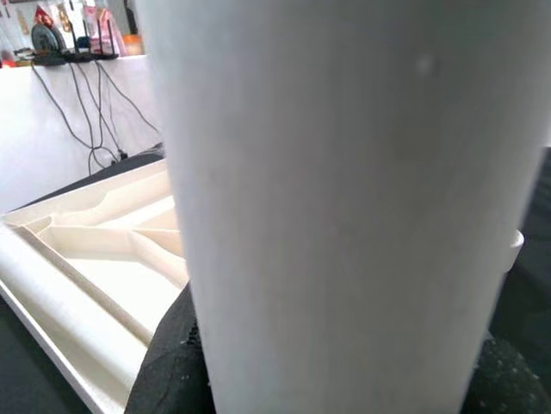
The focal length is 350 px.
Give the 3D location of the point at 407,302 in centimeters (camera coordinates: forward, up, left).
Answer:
(5.2, -1.5, -2.0)

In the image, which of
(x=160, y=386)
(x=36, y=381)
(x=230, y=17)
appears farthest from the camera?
(x=36, y=381)

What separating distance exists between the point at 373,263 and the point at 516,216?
0.024 m

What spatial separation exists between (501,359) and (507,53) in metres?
0.054

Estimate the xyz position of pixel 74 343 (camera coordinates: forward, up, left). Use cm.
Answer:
(23.0, -9.2, 13.2)

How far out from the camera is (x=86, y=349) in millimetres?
225

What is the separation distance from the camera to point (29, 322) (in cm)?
23.8

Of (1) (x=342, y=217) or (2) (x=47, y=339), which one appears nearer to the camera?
(1) (x=342, y=217)

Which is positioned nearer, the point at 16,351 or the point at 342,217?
the point at 342,217

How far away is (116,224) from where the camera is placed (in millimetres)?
375

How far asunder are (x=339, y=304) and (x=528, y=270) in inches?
12.50

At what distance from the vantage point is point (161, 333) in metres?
0.069

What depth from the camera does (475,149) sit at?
0.045m

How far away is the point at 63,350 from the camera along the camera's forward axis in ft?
0.736

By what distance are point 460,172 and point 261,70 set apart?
2.9cm

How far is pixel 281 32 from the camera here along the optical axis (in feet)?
0.132

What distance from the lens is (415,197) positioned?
46 millimetres
